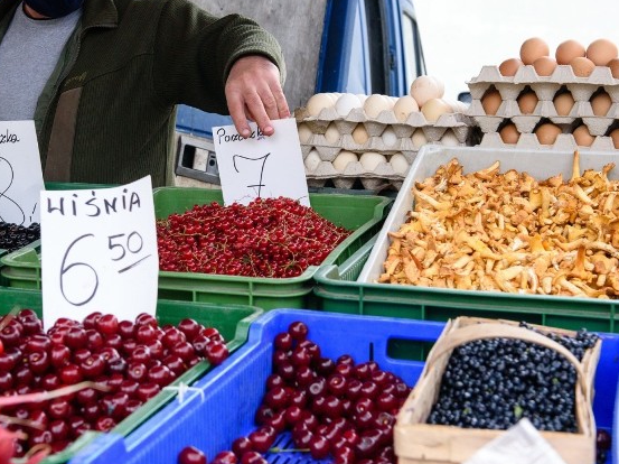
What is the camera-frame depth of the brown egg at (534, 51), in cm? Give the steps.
Edges: (519, 51), (549, 51)
Real size across the line of sight ≈ 11.6 cm
Size in pixels = 549 - 519 = 30 px
Focal length ≈ 900 px
Distance from the camera = focal length · real size / size in pixels = 900 · 11.6 / 30 = 348.0 cm
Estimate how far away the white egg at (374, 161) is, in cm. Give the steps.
Edges: (359, 162), (387, 162)
Real size across the line of sight ≈ 10.9 cm
Size in pixels = 387 - 359 = 28 px
Distance from the camera = focal length · real size / size in pixels = 900 · 10.9 / 28 = 350.4 cm
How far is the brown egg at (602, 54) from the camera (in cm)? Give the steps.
Edges: (585, 52), (618, 52)
Real size across the line of sight ≈ 12.2 cm
Size in pixels = 618 - 585 = 33 px
Distance from the camera = focal length · real size / size in pixels = 900 · 12.2 / 33 = 332.7 cm
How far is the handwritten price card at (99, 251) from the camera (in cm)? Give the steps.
Edges: (118, 186), (118, 320)
Real size across the line of sight ≈ 28.7 cm
Size in pixels = 320 - 186 = 134 px
Distance from the camera = focal length · real size / size in pixels = 900 · 28.7 / 134 = 192.8 cm
